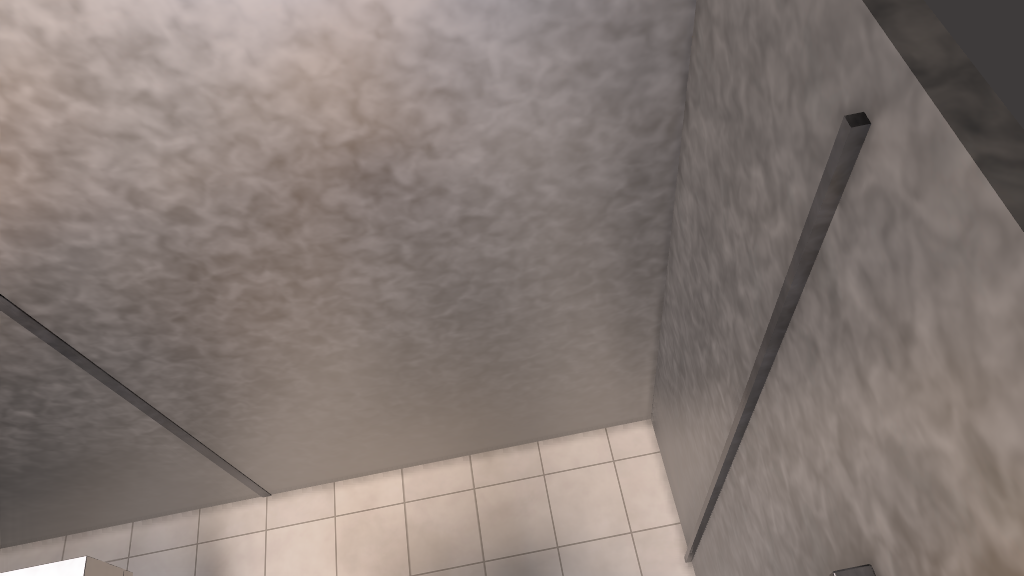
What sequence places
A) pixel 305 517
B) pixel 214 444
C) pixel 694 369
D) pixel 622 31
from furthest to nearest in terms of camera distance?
pixel 305 517 > pixel 214 444 > pixel 694 369 > pixel 622 31

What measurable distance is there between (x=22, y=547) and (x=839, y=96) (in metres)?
3.670

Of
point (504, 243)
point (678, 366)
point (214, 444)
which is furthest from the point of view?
point (214, 444)

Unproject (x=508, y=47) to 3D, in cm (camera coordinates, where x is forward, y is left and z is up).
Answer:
(140.4, 0.7, 46.5)

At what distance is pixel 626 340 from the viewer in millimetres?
2495

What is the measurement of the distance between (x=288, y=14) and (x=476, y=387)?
1.602 meters

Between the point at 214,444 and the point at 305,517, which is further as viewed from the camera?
the point at 305,517

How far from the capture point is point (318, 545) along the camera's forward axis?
301.7 cm

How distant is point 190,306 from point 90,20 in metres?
0.881

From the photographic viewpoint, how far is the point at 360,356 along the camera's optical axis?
229.5 cm

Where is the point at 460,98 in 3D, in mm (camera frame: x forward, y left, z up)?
(1490, 106, 389)

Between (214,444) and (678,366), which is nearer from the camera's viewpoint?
(678,366)

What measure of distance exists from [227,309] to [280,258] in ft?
0.896

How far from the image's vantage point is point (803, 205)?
3.542 ft

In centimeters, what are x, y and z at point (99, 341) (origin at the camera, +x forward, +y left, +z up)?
(199.8, 113.5, -14.7)

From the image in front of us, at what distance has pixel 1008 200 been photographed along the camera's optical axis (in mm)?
647

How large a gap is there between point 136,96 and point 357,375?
1236 millimetres

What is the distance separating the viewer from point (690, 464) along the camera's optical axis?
7.938ft

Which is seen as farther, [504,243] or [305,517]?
[305,517]

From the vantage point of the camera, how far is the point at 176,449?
2.637 metres

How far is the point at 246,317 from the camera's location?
201.6 cm

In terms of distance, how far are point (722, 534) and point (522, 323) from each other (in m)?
0.861

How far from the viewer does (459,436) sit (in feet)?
9.708
